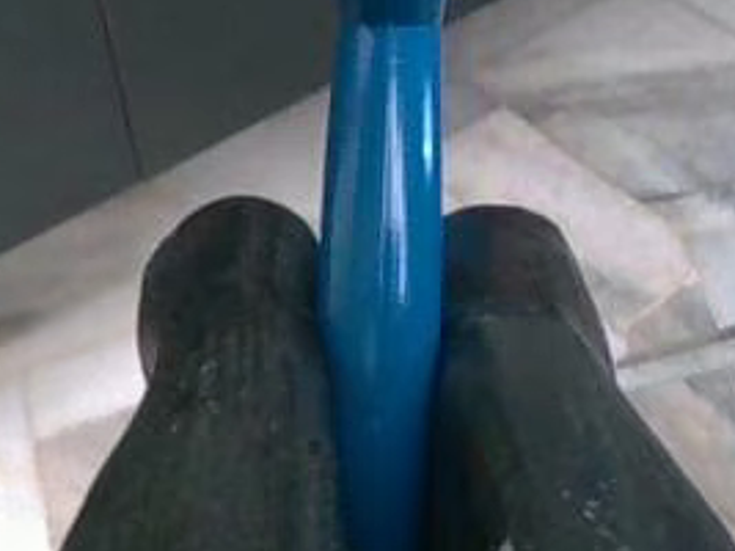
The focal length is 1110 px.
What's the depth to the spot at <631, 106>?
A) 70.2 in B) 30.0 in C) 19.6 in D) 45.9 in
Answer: D
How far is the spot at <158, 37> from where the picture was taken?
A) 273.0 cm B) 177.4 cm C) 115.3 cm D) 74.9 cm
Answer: D
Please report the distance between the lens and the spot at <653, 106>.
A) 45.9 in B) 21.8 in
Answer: A
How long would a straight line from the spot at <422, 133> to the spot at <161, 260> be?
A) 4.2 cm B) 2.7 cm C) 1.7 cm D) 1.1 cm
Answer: B
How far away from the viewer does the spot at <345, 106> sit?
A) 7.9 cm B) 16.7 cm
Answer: A
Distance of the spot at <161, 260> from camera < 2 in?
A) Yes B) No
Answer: B
